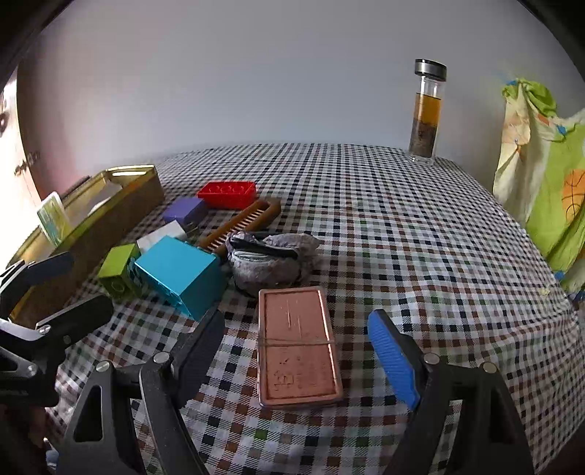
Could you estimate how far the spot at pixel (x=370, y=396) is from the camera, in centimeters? 10.0
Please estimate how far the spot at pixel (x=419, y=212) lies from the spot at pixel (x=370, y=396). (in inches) 8.5
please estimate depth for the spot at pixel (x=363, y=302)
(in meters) 0.150
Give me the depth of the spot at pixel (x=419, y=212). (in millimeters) 236
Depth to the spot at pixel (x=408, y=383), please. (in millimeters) 61
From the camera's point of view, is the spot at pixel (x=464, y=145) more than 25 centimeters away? Yes.
